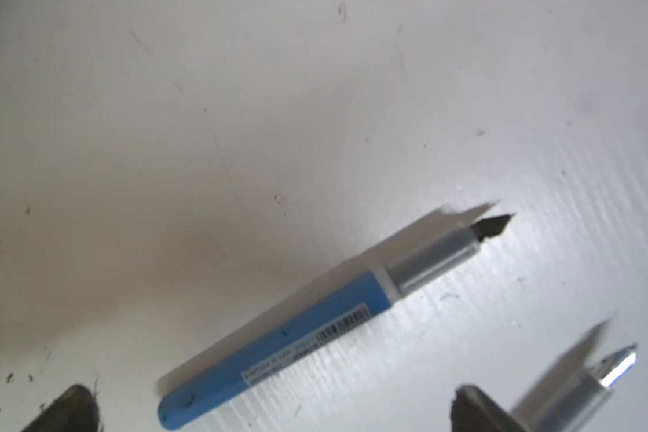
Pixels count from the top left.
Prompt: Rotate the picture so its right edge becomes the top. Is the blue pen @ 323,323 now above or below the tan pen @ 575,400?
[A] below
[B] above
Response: [A]

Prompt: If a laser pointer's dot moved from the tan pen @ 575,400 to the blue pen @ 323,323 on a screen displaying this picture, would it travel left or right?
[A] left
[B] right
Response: [A]

